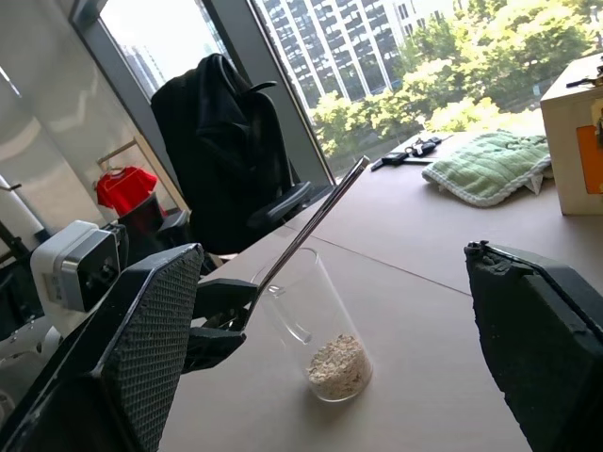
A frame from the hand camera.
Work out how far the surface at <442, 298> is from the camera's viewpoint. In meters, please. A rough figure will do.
Around 0.36 meters.
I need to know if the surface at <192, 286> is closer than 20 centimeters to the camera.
Yes.
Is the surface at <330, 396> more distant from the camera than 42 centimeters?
No.
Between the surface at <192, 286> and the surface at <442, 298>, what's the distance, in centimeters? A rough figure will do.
Around 32 centimeters.
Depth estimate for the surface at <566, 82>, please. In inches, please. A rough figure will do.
Around 14 inches.
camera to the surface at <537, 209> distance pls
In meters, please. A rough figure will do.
Around 0.42 meters.
